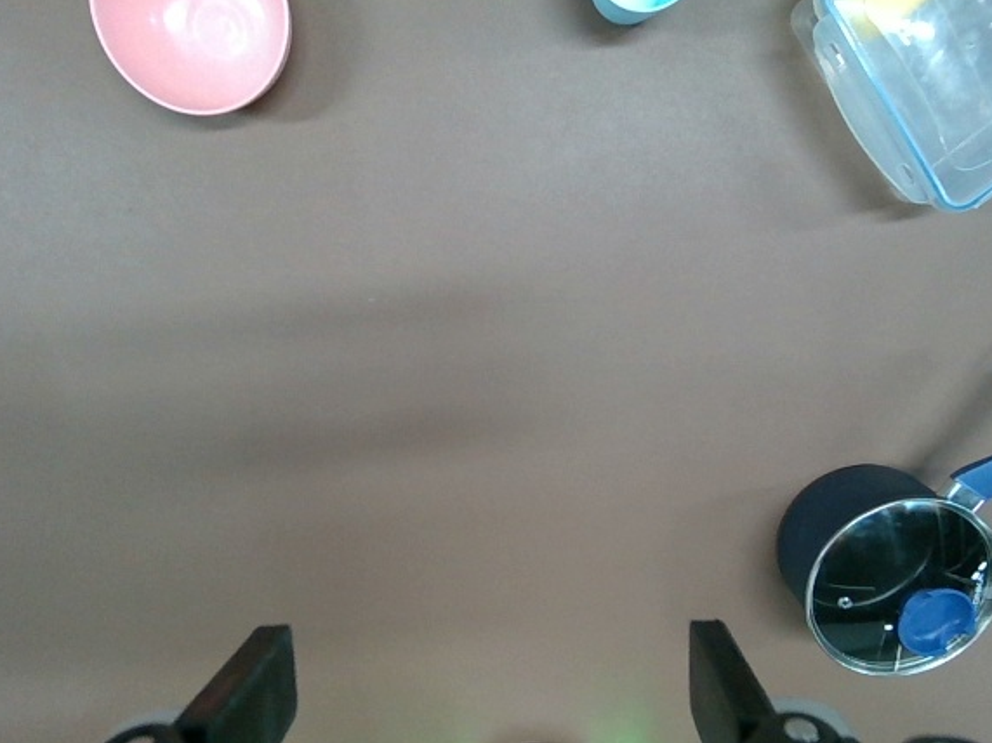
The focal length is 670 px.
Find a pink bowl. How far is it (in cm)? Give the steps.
Pixel: (197, 37)
Edge pixels: (101, 40), (289, 40)
Size in the image = 289 - 101 = 188 px
Real size ≈ 12.9 cm
Distance from the camera = focal length · real size / size in the image = 670 · 12.9 / 188 = 46.0 cm
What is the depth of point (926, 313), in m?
0.587
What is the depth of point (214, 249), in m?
0.560
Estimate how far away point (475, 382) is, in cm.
59.5
